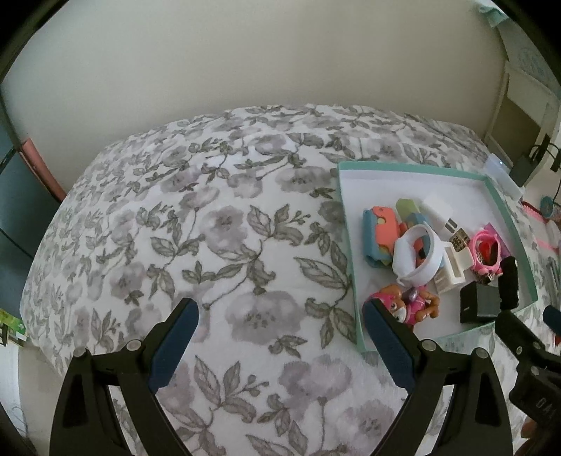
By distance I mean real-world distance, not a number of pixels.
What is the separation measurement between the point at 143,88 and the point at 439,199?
30.92 inches

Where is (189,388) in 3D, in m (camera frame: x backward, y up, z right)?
(-0.170, -0.152, -0.092)

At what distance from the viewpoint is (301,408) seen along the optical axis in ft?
0.50

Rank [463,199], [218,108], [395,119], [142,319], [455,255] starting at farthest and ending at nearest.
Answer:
1. [218,108]
2. [395,119]
3. [463,199]
4. [142,319]
5. [455,255]

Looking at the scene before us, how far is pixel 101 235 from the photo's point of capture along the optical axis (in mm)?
306

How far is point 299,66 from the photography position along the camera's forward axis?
15.41 inches

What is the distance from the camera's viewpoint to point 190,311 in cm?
10.1

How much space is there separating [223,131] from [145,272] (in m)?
0.34

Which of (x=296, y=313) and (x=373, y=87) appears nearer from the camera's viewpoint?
(x=296, y=313)

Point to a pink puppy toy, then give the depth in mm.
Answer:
[410, 305], 165 mm

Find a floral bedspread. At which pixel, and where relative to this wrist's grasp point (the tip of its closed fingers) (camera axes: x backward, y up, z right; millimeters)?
(196,224), offset (-152, 57, -115)

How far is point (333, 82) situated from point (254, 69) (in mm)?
197

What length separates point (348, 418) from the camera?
5.50 inches

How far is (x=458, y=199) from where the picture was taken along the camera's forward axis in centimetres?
24.6

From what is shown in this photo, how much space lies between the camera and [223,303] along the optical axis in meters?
0.22

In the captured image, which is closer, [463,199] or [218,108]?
[463,199]

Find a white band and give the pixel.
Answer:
[417, 255]

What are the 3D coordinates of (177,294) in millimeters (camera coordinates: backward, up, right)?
(-230, -63, -120)

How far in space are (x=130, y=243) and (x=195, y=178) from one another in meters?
0.15

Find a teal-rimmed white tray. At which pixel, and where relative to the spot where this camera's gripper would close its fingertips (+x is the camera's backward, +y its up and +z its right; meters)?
[385,187], offset (-0.141, 0.110, 0.150)

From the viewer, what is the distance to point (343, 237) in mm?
244
